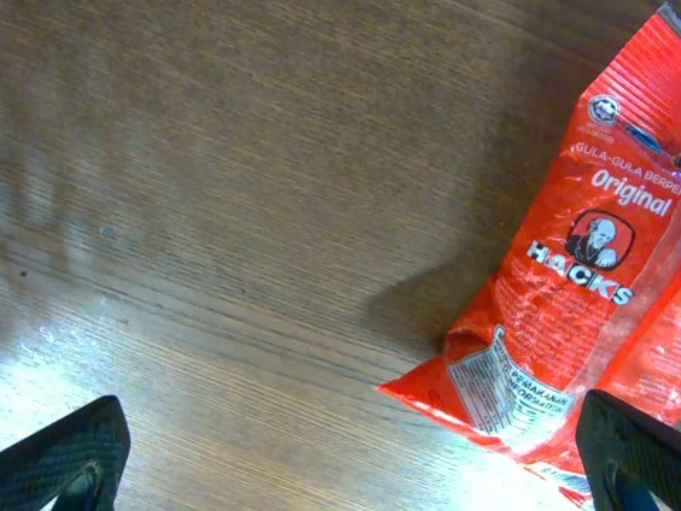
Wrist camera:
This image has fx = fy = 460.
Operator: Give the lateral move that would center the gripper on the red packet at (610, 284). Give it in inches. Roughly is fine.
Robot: Right: 3 inches
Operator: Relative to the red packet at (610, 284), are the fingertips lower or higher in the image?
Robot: Lower
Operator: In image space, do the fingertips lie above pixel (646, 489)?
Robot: Yes
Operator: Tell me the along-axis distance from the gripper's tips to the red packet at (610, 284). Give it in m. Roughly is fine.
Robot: ~0.05 meters
